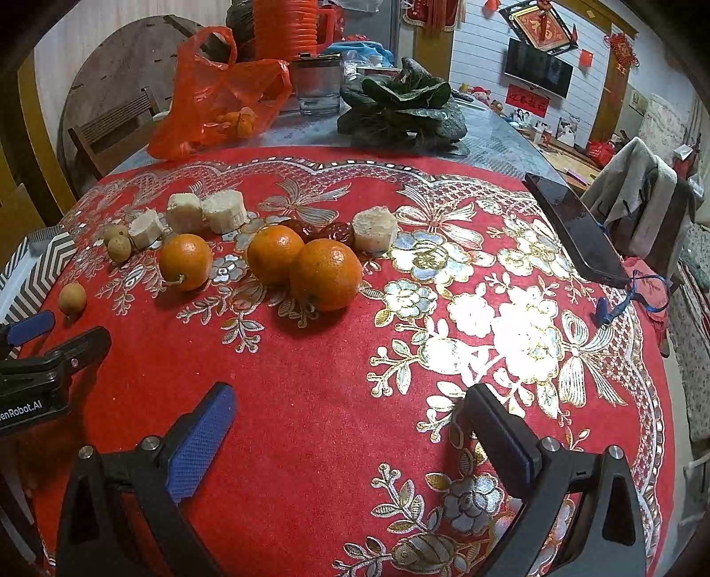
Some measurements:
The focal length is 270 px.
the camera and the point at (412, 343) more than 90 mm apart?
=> Yes
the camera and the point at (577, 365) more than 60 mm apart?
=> Yes
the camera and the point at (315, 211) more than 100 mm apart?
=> Yes
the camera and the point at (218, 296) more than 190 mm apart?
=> No
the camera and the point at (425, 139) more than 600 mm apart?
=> No
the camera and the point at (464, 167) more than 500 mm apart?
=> No
